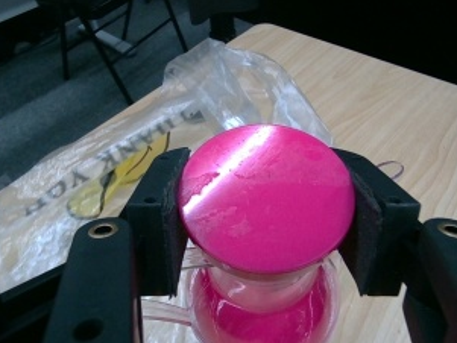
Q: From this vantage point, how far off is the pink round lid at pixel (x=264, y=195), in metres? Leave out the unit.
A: 0.085
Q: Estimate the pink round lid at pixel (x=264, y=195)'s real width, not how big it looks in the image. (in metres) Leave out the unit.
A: 0.046
